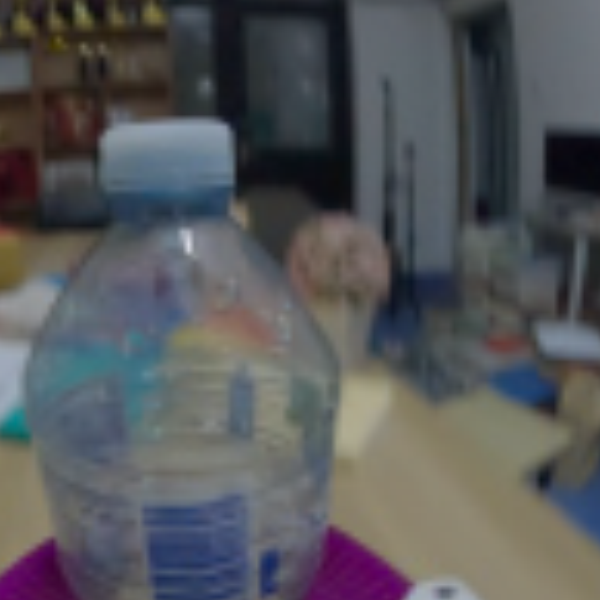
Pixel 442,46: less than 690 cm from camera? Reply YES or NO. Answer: YES
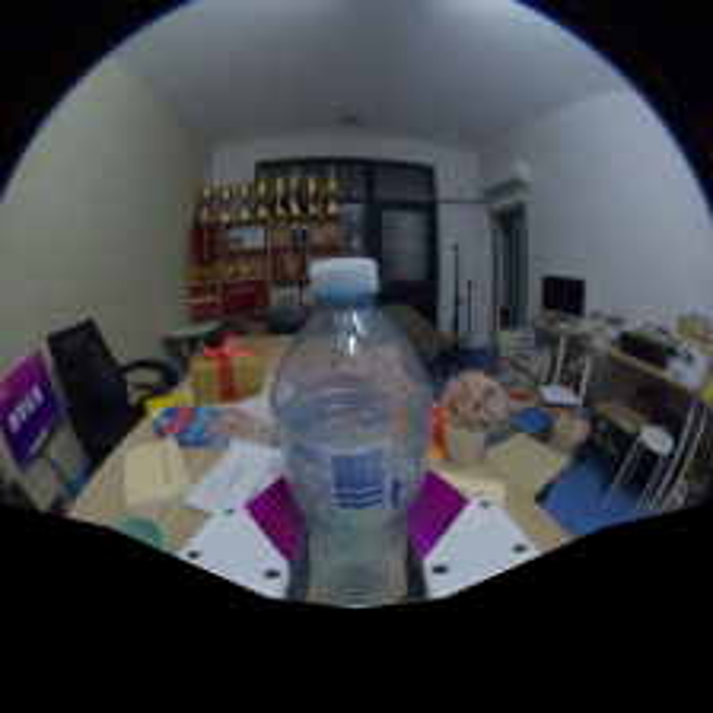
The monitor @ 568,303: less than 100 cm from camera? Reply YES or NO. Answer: NO
